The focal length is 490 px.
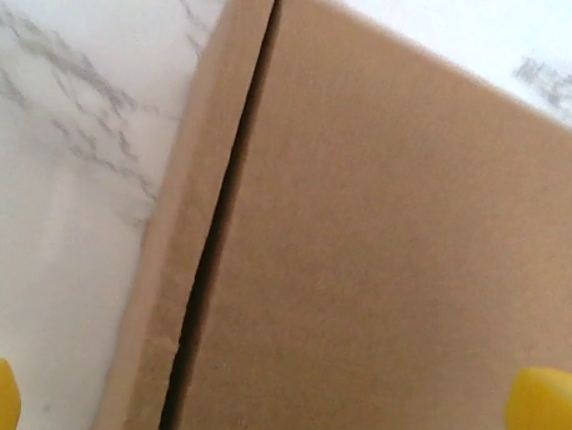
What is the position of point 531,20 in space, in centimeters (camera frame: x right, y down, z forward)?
(10.9, -8.6, 22.7)

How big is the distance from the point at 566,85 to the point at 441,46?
72mm

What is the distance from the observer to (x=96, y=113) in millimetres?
138

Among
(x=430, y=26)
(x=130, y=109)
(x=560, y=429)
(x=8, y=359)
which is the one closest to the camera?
(x=560, y=429)

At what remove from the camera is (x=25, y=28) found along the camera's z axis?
0.133m

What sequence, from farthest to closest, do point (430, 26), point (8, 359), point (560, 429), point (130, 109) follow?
1. point (430, 26)
2. point (130, 109)
3. point (8, 359)
4. point (560, 429)

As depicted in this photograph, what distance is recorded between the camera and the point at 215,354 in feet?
0.298

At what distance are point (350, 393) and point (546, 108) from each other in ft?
0.578

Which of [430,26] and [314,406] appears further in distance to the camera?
[430,26]

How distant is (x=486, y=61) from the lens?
21.0 cm

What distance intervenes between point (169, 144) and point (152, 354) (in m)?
0.076

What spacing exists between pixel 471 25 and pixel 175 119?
136 mm

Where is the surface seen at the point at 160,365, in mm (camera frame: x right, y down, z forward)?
(-23, 27, 86)

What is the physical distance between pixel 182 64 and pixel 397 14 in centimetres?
9.1

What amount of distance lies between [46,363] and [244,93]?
85 mm

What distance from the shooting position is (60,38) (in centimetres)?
13.7

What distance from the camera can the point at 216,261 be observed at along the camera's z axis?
0.305 ft

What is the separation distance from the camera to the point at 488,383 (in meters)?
0.121

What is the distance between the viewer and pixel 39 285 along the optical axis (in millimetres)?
124

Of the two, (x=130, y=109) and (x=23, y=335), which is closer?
(x=23, y=335)

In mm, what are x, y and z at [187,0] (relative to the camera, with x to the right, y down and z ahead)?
(-31, -68, 156)

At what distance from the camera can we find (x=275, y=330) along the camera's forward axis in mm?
97

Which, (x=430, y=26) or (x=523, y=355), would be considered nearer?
(x=523, y=355)
